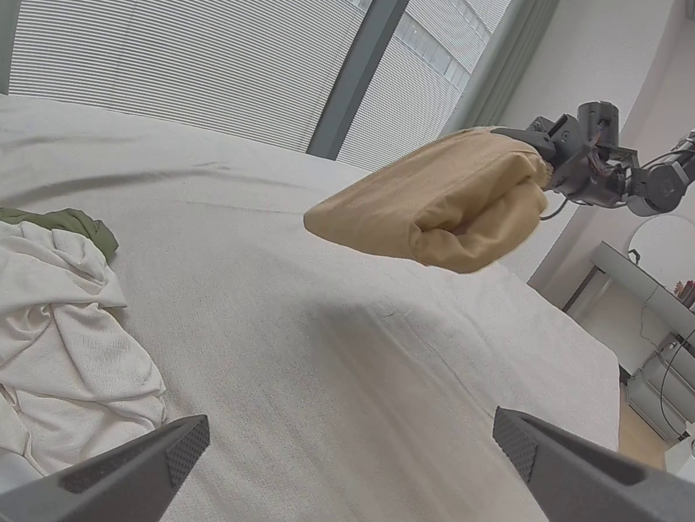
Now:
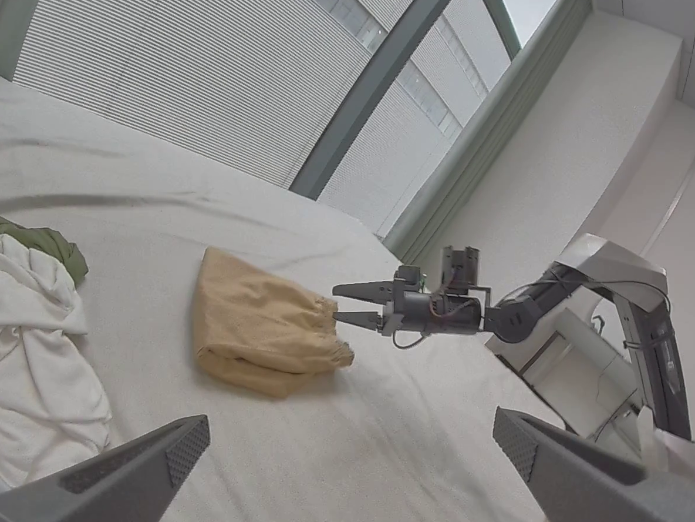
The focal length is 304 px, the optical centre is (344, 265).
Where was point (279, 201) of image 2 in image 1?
[301, 163]
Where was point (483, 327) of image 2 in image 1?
moved
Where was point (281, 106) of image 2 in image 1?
[285, 69]
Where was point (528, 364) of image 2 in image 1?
[572, 298]
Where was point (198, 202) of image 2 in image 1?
[219, 171]
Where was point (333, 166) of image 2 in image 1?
[347, 122]
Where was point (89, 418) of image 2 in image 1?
[140, 393]
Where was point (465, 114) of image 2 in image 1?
[471, 59]
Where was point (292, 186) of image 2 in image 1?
[308, 150]
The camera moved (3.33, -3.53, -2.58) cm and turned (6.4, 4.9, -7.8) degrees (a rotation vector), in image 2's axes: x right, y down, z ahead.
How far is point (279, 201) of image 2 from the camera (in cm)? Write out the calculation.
In image 1: (301, 163)
Lens distortion: small
Without the rotation = (301, 163) rotated by (-6.4, -4.9, 7.8) degrees = (288, 192)
Shift in x = 288 − 279 = 9 px, too small to triangulate
Depth by eye ≈ 112.8 cm
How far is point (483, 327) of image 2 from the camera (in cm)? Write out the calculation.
In image 1: it moved, so can't triangulate
Depth by eye ≈ 40.0 cm
